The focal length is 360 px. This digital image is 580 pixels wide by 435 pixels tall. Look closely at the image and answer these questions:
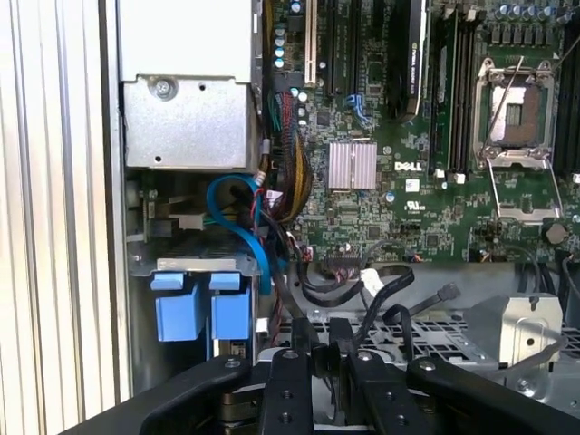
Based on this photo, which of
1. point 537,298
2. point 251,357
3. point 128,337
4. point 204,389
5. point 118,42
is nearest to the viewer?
point 204,389

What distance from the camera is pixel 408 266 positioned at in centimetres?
35.4

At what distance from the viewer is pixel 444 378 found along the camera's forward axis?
10.0cm

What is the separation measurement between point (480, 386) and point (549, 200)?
0.33m

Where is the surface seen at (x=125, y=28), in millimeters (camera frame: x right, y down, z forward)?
(-81, -95, 175)

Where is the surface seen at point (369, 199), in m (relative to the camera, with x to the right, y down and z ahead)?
(0.074, -0.021, 0.337)

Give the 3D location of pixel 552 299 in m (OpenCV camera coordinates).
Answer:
(0.202, 0.060, 0.273)

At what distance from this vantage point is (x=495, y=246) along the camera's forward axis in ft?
1.14

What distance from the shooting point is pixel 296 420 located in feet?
0.26

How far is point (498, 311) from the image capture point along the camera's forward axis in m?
0.28

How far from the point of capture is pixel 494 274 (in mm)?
363

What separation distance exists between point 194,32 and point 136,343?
0.576ft

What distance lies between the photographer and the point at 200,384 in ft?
0.32

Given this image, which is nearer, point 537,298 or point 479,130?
point 537,298

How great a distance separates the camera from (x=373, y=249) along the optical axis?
343 millimetres

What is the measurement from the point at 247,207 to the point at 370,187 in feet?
0.41

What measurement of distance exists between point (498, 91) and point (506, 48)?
3.9 centimetres

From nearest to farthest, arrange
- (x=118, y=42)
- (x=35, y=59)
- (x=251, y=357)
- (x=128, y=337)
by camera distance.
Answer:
(x=118, y=42) → (x=128, y=337) → (x=251, y=357) → (x=35, y=59)

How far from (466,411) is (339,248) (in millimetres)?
245

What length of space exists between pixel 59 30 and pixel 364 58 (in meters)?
0.28

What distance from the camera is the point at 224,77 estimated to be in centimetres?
18.1

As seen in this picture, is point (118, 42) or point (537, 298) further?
point (537, 298)
